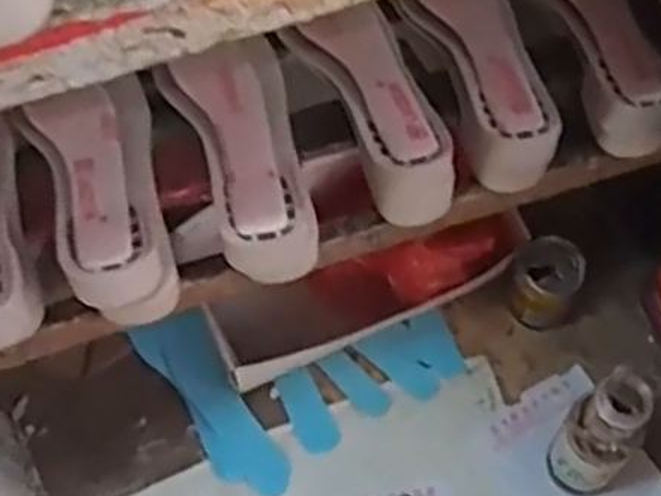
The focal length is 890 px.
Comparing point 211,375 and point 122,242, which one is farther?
point 211,375

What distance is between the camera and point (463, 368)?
0.838 metres

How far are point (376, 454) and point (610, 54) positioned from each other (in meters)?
0.407

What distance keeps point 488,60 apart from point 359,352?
0.348 meters

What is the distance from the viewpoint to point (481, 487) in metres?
0.786

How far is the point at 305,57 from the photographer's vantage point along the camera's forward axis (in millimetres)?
629

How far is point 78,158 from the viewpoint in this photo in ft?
1.869

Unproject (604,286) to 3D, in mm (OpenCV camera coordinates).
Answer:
(272, 38, 859)

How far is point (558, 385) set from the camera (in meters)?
0.826

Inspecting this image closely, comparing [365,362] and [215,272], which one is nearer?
[215,272]

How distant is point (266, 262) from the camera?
1.735 feet

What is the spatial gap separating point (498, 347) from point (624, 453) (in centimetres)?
18.9

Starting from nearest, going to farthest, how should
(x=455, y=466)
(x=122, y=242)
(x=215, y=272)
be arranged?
(x=122, y=242) → (x=215, y=272) → (x=455, y=466)

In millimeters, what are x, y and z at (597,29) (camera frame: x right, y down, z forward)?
(192, -157, 634)

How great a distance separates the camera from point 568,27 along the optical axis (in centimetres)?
64.6

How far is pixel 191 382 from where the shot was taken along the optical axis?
33.09 inches

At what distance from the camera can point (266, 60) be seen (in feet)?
2.062

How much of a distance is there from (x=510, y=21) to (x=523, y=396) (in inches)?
14.24

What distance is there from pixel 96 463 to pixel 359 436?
9.55 inches

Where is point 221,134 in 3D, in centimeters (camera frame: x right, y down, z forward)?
(-6.7, -7.0, 57.4)

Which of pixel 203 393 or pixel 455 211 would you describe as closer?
pixel 455 211

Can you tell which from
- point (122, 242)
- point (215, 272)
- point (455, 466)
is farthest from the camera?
point (455, 466)

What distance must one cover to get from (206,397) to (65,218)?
339mm
